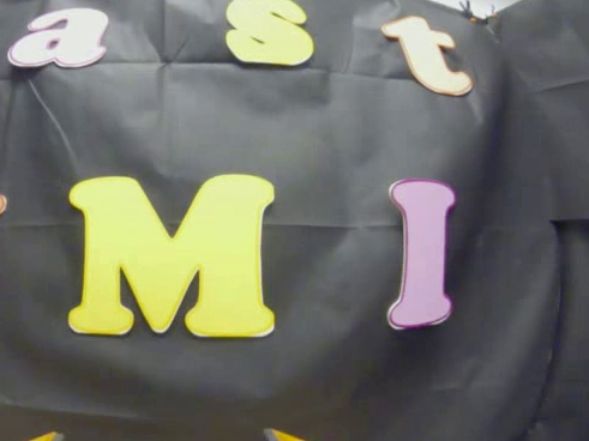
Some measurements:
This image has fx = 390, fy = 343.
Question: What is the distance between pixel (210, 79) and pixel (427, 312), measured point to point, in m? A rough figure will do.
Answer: Close to 0.67 m.

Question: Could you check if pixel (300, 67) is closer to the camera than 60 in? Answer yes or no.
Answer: yes

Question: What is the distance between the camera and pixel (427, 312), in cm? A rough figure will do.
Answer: 70 cm.

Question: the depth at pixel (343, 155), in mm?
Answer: Looks like 749 mm.

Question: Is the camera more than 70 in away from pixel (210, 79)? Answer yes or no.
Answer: no

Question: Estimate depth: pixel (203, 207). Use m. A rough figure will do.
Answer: 0.66 m, roughly.

